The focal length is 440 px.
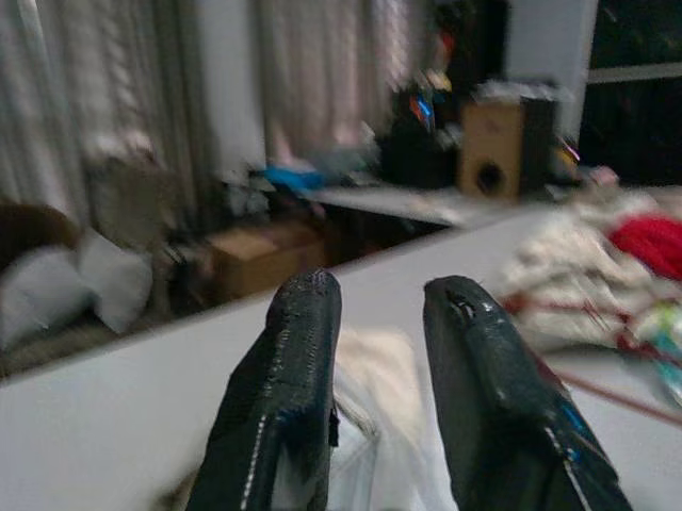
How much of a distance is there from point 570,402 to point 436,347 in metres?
0.029

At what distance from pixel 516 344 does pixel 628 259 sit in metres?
0.747

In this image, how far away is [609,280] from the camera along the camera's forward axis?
65.5 cm

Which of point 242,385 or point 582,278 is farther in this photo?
point 582,278

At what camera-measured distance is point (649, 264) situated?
2.154 ft

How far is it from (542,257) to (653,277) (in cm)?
16.3

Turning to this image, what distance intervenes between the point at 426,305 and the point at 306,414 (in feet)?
0.144

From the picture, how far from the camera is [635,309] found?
58.7 centimetres

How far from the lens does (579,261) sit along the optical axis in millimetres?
654

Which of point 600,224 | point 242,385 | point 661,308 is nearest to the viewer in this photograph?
point 242,385

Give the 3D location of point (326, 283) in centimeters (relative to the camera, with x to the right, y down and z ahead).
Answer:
(-0.4, 0.5, 9.0)

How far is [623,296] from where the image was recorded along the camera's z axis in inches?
25.26

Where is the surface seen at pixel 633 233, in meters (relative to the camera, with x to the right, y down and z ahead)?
(0.481, -0.043, 0.714)

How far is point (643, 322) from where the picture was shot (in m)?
0.554

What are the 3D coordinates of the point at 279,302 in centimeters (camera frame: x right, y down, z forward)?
(-1.2, 0.8, 8.1)

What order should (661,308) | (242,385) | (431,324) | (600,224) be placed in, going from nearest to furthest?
(242,385)
(431,324)
(661,308)
(600,224)

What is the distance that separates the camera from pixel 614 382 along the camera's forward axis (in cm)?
51.2

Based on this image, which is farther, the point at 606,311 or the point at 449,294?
the point at 606,311

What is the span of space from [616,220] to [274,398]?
0.858 meters

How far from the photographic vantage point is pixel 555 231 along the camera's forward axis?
773 mm

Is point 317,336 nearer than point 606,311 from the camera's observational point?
Yes

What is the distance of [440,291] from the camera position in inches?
3.47

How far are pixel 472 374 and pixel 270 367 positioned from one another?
1.22 inches
